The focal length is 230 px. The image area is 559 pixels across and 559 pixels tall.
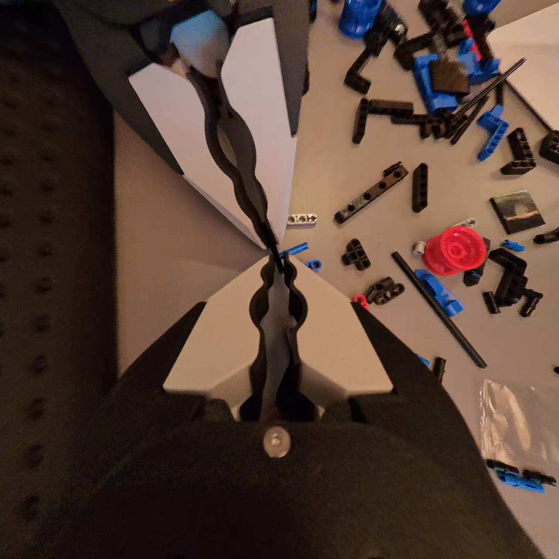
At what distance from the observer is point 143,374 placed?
67mm

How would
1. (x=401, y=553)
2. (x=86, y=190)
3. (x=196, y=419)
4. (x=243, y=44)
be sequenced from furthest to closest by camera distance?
(x=86, y=190) > (x=243, y=44) > (x=196, y=419) > (x=401, y=553)

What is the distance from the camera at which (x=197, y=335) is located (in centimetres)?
7.9

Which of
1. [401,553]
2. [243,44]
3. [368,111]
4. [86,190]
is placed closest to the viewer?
[401,553]

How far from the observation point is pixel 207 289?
6.31 inches

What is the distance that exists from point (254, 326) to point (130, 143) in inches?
7.36

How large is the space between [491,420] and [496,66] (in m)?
0.273

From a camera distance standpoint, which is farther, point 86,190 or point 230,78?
point 86,190

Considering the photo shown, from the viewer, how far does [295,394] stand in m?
0.148

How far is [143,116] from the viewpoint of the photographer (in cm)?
10.6

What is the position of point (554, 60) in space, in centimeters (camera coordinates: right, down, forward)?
(26.1, -20.8, 22.2)

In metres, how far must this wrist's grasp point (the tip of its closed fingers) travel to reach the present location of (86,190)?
0.134

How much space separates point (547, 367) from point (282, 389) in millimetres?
183

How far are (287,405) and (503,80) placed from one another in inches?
13.01

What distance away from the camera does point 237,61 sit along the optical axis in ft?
0.312

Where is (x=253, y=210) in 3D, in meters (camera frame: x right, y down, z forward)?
(-0.016, -0.041, 0.141)

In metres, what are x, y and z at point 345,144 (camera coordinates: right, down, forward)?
(0.054, -0.111, 0.193)

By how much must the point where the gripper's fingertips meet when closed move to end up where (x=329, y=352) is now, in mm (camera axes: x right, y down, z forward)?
(15, 38, -78)

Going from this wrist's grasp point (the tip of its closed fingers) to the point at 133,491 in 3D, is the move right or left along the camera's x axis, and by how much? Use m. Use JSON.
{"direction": "left", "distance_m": 0.027}

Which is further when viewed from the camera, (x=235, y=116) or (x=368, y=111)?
(x=368, y=111)

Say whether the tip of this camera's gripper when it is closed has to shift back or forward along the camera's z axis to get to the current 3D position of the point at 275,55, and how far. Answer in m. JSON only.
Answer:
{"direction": "back", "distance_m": 0.058}

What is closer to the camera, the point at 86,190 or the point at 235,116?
the point at 235,116

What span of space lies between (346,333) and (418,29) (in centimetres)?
31.6

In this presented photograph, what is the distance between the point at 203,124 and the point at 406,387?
0.130 meters

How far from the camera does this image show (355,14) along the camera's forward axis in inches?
7.94

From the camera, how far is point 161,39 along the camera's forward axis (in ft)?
0.303

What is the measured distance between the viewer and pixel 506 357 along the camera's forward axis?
0.161 metres
